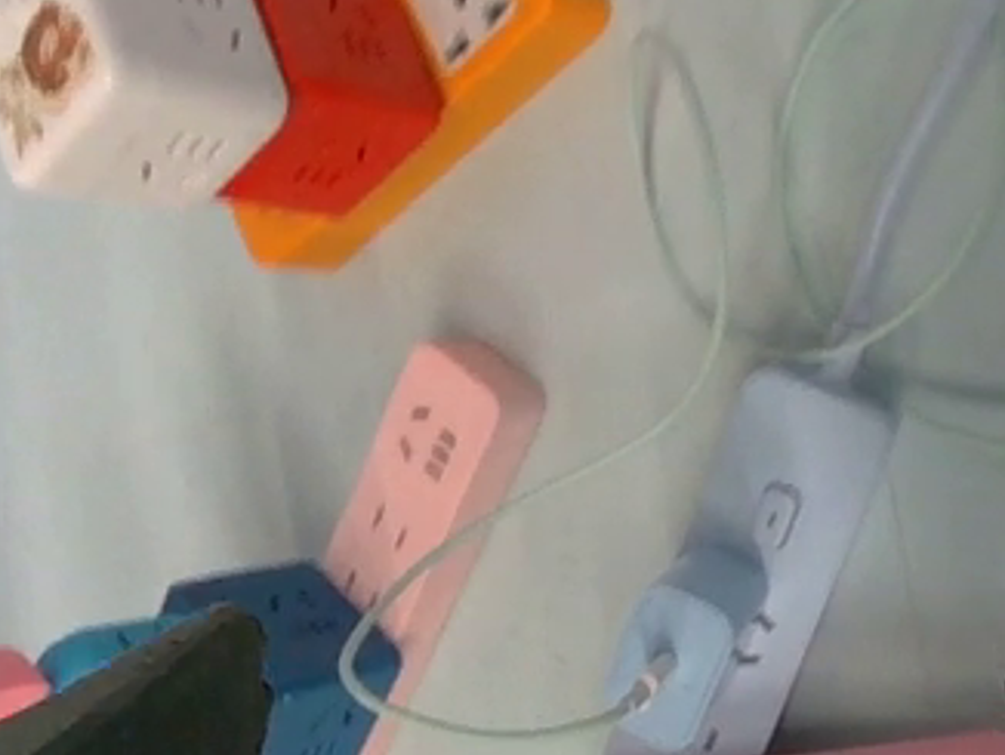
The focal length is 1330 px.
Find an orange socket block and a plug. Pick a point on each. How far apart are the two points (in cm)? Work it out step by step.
Orange socket block: pixel (362, 115), depth ≈ 39.6 cm
Plug: pixel (698, 608), depth ≈ 33.5 cm
Gap in the image plane ≈ 17.2 cm
Depth gap = 39.6 - 33.5 = 6.1 cm
Straight-line distance = sqrt(gap in the image plane^2 + depth gap^2) = sqrt(17.2^2 + 6.1^2) = 18.2 cm
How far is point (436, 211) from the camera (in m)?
0.471
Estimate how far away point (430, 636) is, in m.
0.477
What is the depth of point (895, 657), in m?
0.387
